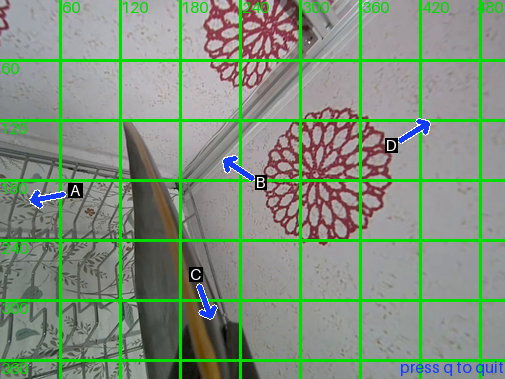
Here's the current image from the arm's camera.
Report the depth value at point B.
around 56.0 cm
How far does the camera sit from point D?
around 35.5 cm
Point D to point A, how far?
around 54.8 cm
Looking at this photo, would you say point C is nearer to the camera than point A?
yes
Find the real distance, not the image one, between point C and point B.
around 48.9 cm
